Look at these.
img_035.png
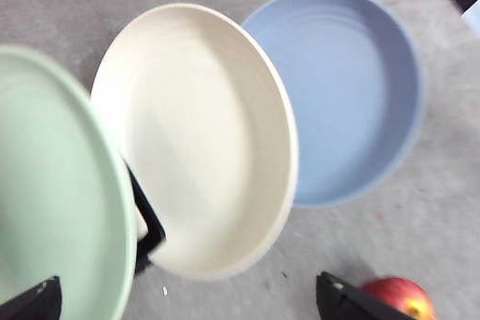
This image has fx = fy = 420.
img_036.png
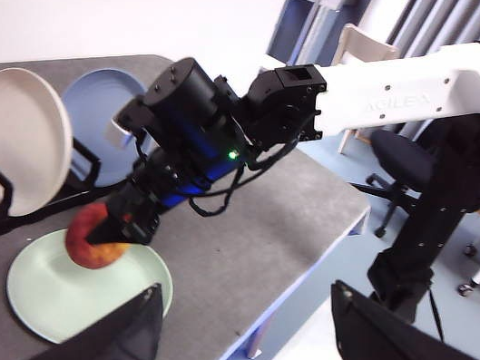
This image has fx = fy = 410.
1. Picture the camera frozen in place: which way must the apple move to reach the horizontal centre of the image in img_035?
Left
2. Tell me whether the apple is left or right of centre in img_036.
Left
